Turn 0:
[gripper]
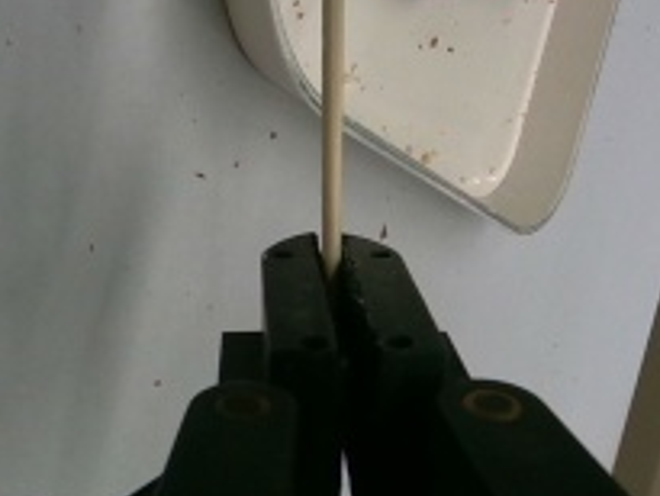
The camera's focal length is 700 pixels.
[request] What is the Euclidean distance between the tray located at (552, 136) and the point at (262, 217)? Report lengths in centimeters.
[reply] My estimate is 11.9cm.
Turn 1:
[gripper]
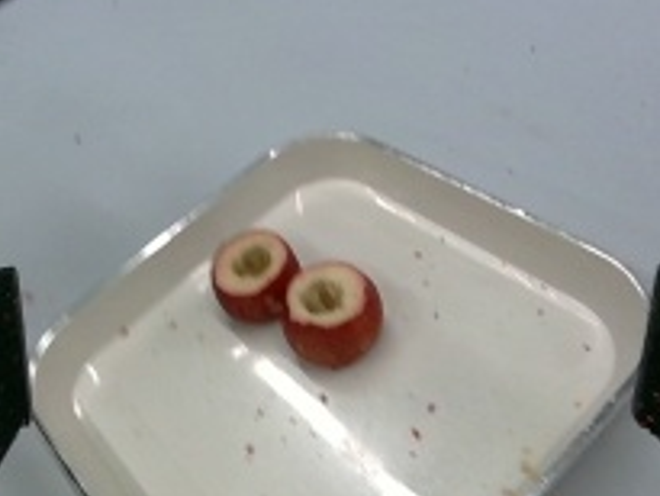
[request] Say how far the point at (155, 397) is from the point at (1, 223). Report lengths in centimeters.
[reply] It's about 14.2cm.
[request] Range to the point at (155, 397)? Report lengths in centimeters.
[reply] Roughly 22.3cm.
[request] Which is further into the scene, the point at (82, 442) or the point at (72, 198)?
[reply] The point at (72, 198).
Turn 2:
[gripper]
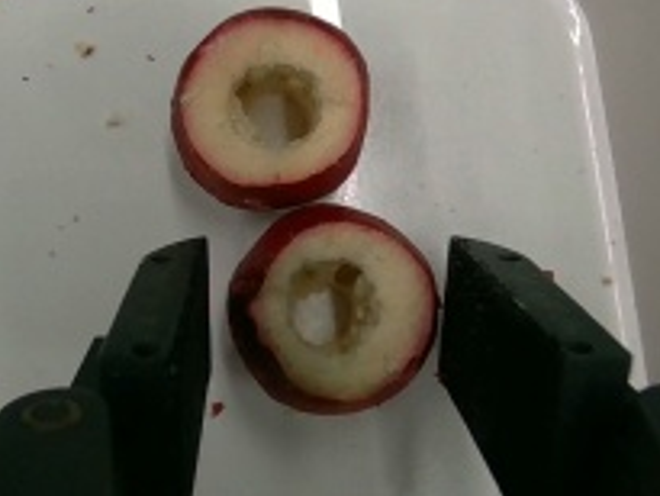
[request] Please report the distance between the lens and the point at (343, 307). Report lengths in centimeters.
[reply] About 10.4cm.
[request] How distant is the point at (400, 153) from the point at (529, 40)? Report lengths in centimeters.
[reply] Around 3.1cm, point to point.
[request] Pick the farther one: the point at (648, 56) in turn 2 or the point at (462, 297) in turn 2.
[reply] My answer is the point at (648, 56) in turn 2.
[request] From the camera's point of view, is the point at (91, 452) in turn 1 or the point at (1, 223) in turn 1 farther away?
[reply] The point at (1, 223) in turn 1, it's more distant.
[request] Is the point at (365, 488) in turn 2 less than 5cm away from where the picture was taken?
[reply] No.
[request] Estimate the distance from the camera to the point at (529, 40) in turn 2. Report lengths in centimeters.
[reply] About 12.7cm from the camera.
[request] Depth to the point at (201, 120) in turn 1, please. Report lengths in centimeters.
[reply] I'd say 32.6cm.
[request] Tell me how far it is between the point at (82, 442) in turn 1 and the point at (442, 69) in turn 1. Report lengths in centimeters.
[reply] I get 20.9cm.
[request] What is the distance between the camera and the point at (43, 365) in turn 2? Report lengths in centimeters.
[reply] Around 11.2cm.
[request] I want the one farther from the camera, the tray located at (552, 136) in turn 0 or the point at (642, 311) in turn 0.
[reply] The point at (642, 311) in turn 0 is further.
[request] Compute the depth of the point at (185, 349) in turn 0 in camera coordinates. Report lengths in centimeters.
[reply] Roughly 13.7cm from the viewpoint.
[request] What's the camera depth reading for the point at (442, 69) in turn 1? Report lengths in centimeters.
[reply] Estimated at 30.7cm.
